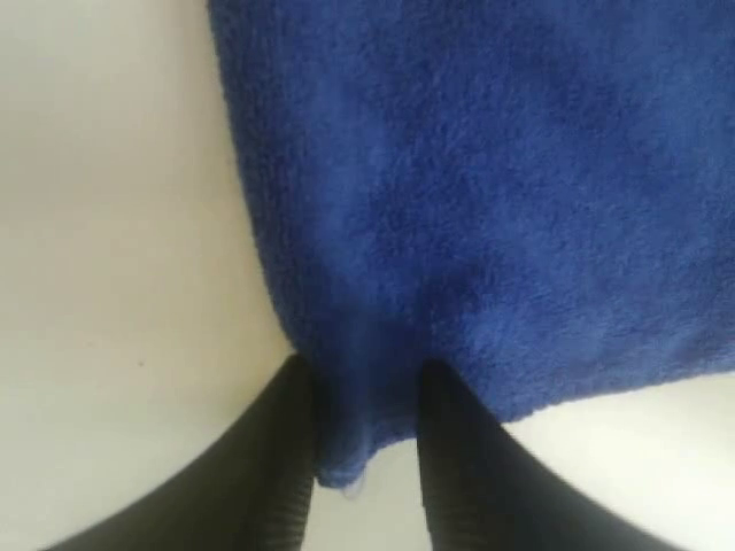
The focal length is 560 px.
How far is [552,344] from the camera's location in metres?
0.13

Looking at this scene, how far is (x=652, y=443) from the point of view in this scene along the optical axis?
149 mm

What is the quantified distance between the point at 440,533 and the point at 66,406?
0.237 feet

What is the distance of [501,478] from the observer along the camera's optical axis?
0.245ft

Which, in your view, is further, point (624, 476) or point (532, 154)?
point (624, 476)

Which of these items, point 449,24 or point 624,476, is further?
point 624,476

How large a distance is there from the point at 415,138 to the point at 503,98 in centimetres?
2.0

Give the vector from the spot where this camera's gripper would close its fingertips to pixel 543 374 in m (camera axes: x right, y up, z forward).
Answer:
(0.040, 0.004, 0.008)

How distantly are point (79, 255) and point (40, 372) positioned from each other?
23 millimetres

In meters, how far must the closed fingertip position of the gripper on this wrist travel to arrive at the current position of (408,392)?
0.01

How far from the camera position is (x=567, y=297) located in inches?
4.89

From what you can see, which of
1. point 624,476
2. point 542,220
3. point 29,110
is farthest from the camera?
point 624,476

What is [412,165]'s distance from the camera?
0.11 m

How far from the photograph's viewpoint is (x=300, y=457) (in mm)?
98

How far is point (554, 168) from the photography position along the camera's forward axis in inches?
4.66

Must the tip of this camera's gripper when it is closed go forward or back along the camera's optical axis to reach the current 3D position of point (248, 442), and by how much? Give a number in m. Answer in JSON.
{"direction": "back", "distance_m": 0.038}

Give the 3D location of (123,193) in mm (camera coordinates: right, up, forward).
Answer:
(-44, 10, 103)

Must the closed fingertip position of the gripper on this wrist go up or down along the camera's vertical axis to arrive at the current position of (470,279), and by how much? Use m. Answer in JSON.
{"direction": "up", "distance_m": 0.026}

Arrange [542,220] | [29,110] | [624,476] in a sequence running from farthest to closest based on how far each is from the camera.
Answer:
1. [624,476]
2. [542,220]
3. [29,110]

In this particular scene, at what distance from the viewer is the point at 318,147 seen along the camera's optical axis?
0.10 metres

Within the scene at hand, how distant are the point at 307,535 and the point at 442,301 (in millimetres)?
61

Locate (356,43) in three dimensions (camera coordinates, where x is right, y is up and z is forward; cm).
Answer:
(-0.2, 3.8, 10.3)

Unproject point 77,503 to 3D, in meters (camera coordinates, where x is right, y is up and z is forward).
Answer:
(-0.057, -0.050, 0.112)

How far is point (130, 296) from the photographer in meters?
0.11

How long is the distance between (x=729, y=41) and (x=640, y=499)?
0.377 feet

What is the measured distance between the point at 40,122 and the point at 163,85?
21 mm

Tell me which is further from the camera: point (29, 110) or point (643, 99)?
point (643, 99)
